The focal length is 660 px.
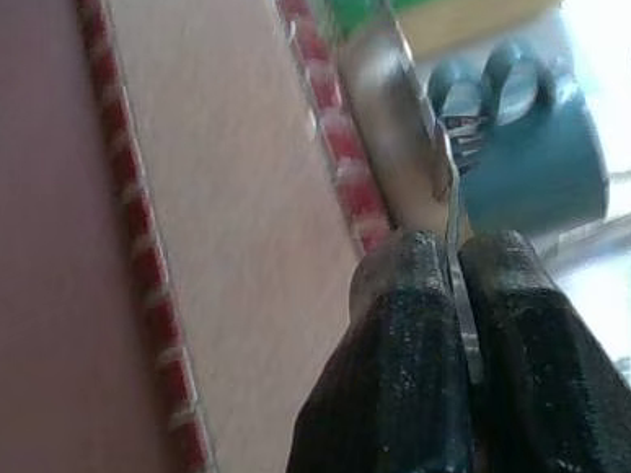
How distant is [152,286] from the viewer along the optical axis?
0.797 feet

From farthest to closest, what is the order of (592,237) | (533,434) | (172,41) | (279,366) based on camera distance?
1. (592,237)
2. (172,41)
3. (279,366)
4. (533,434)

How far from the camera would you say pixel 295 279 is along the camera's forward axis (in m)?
0.223

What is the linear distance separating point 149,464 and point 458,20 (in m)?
0.676

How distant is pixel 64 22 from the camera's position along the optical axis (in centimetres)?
30.8

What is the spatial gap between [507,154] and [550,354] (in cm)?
24.4

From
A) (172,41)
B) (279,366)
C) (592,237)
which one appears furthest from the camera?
(592,237)

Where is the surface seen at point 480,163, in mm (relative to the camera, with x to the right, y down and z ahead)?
(75, -33, 294)

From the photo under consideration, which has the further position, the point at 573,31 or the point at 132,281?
the point at 573,31

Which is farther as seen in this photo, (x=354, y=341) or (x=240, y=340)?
(x=240, y=340)

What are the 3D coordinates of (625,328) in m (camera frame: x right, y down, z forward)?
(0.374, 0.112, 0.762)

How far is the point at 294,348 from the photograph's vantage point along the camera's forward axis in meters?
0.218

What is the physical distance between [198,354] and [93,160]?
10.9 centimetres

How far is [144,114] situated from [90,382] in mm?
115

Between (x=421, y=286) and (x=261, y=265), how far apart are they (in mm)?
157

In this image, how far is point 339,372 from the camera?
6.5 cm

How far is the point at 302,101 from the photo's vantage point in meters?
0.236

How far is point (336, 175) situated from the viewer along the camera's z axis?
0.745 ft

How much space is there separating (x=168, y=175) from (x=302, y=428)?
19.3 cm

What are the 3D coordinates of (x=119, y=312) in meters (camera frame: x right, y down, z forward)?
(-0.079, 0.031, 0.278)

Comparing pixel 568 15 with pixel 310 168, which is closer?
pixel 310 168

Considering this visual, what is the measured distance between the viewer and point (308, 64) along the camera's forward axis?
23.9 centimetres

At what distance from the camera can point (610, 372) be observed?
62 millimetres
